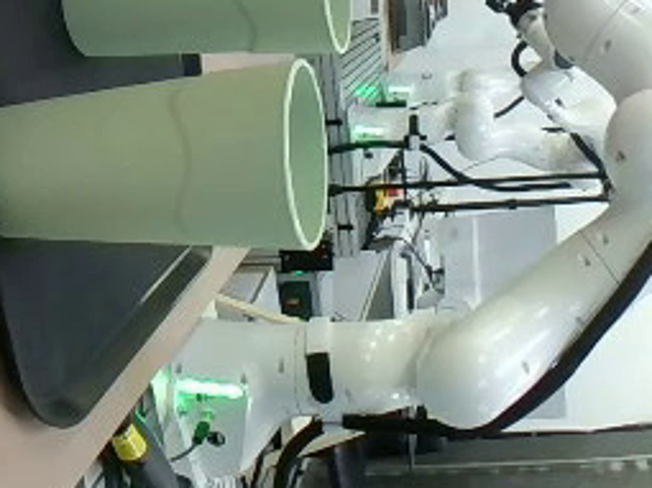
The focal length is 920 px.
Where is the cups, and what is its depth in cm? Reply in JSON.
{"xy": [159, 149], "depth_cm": 38.4}
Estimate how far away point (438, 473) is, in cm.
495.2
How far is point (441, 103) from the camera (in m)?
2.985
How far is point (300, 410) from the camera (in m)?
1.035
